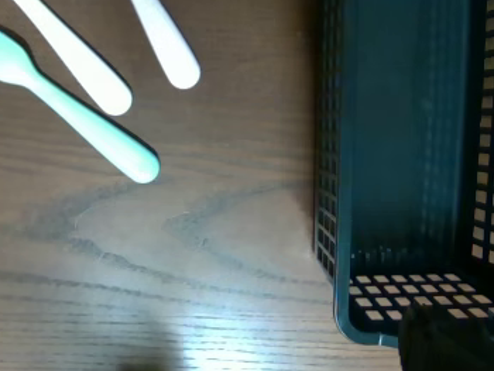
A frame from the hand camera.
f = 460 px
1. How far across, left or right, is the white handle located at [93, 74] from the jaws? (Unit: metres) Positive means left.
0.061
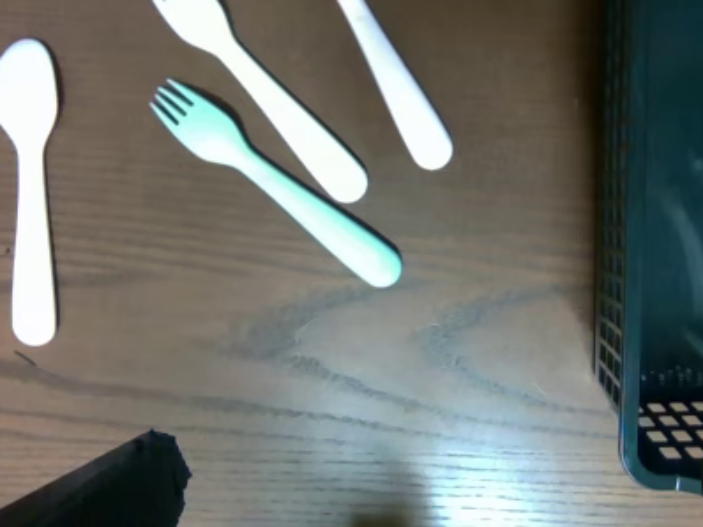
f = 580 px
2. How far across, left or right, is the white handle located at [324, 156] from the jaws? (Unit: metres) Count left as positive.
0.060
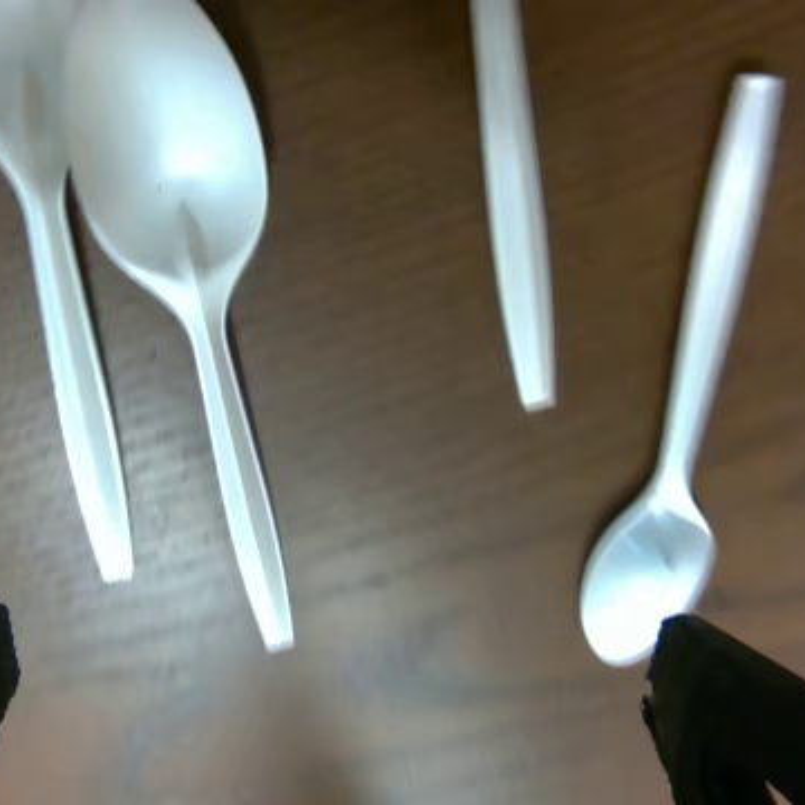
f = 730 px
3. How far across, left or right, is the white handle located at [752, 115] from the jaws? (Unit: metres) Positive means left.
-0.094
